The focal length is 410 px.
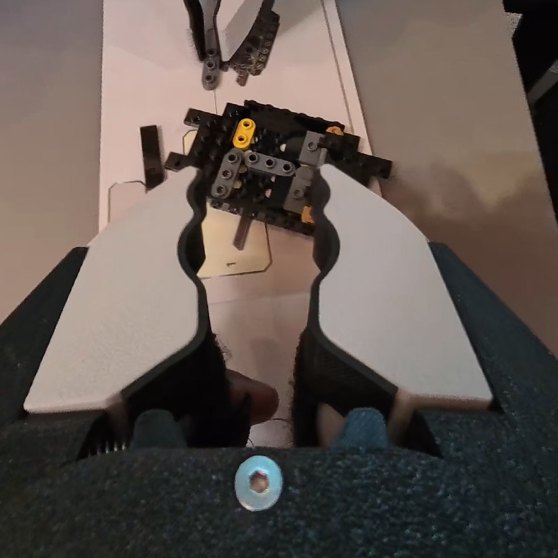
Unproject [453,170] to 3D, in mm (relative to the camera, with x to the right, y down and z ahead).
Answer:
(83, -52, 191)

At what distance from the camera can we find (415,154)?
7.57 inches

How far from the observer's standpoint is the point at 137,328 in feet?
0.251

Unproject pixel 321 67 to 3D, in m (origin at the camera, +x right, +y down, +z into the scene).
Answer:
(0.022, -0.110, 0.197)

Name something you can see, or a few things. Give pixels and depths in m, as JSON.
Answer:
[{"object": "black chassis", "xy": [279, 170], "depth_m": 0.176}]

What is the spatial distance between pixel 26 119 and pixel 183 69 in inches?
3.19

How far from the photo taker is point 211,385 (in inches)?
6.41

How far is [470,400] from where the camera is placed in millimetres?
68

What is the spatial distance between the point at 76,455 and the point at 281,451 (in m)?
0.028

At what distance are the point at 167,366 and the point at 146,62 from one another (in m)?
0.182

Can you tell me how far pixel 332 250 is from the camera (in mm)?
97

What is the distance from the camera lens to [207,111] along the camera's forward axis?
0.179 m

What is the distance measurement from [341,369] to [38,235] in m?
0.157

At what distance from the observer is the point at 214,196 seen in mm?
172

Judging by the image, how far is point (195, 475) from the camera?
0.183 ft
